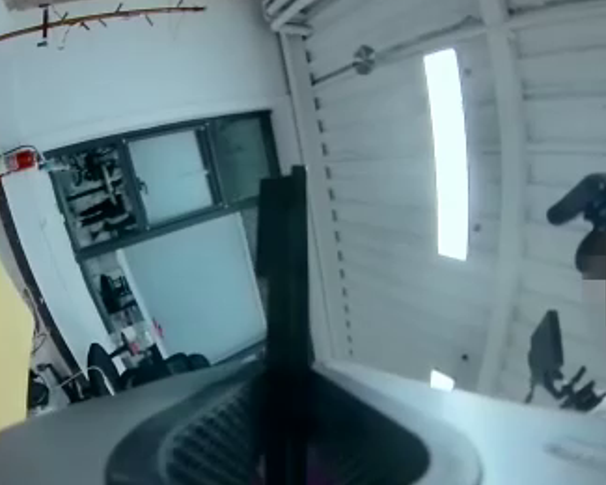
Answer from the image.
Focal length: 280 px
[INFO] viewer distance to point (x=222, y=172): 2.64 metres
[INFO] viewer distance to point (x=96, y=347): 1.53 metres
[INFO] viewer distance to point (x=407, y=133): 1.96 metres
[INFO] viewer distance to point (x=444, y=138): 1.38 metres
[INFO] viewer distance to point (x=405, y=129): 1.96 metres
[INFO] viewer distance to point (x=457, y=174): 1.40 metres
